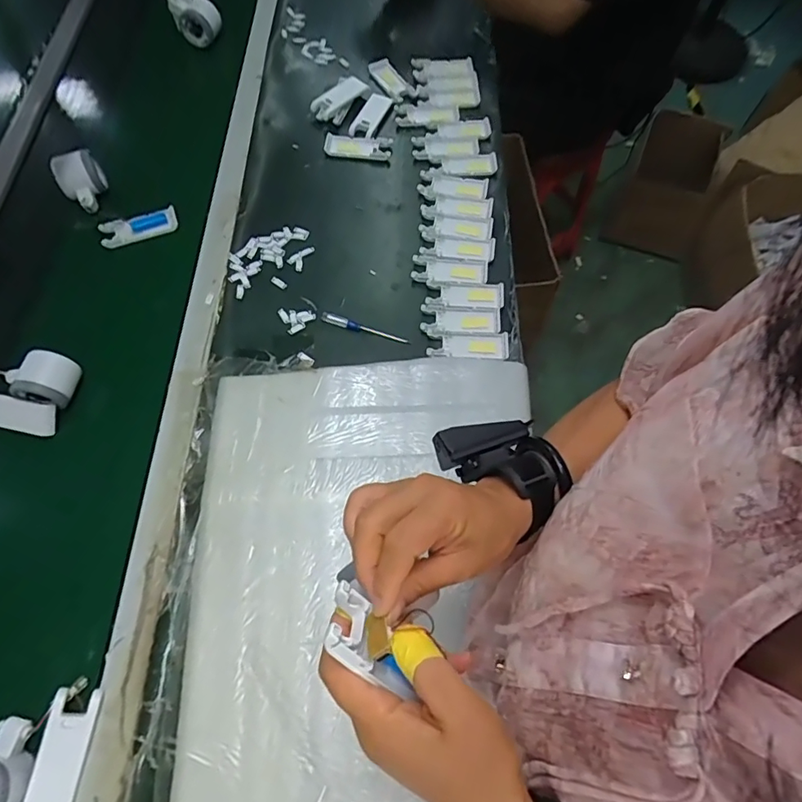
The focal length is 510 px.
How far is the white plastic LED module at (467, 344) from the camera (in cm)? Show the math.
Edges: (427, 348), (509, 348)
Actual span ≈ 10.8 cm
Span in the image = 509 − 427 = 82 px
Depth = focal length × actual span / span in the image = 510 × 10.8 / 82 = 67.2 cm
